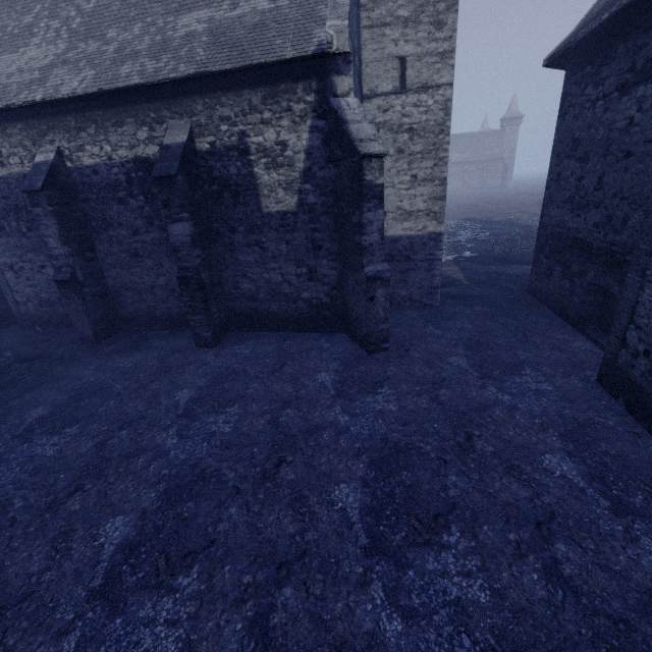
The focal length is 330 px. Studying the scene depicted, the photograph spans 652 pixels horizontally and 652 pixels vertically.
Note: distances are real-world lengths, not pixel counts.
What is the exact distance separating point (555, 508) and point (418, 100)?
1021 cm

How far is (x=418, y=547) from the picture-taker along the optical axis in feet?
13.4

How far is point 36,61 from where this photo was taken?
29.9 feet

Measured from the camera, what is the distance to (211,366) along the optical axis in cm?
884

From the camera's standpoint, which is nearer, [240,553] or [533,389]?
[240,553]

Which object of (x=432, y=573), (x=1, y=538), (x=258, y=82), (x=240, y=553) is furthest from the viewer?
(x=258, y=82)

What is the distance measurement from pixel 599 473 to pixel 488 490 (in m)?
1.73

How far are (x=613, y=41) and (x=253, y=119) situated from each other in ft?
28.0

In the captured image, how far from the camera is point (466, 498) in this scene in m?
4.66

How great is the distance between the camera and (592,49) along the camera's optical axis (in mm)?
8227

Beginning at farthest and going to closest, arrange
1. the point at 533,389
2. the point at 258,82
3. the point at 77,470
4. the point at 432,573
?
the point at 258,82 > the point at 533,389 > the point at 77,470 > the point at 432,573

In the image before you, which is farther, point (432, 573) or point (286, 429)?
point (286, 429)

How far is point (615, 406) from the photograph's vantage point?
242 inches

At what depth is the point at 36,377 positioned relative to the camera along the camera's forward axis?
29.7ft

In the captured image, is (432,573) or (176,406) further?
(176,406)

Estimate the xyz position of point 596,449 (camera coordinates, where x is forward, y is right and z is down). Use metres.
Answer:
(5.27, 4.37, 2.00)

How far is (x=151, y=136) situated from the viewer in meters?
8.85

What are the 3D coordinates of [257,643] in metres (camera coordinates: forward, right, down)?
(3.35, -0.71, 3.26)

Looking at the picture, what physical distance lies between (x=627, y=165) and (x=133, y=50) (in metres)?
12.0

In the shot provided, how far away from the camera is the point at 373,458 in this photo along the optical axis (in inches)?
215

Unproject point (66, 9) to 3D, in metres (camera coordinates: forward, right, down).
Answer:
(9.26, -7.36, -8.98)

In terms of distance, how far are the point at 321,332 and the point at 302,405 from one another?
368 centimetres

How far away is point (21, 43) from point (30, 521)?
12.8m
